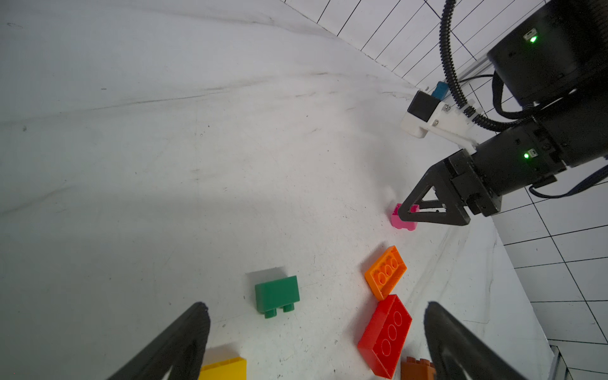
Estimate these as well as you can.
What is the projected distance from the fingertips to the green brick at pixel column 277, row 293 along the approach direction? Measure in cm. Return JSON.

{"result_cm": 5.3}

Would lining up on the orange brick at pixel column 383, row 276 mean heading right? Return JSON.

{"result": true}

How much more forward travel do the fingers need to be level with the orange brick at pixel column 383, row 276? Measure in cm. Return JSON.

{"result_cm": 11.8}

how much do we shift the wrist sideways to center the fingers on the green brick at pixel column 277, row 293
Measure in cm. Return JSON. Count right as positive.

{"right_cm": -2.9}

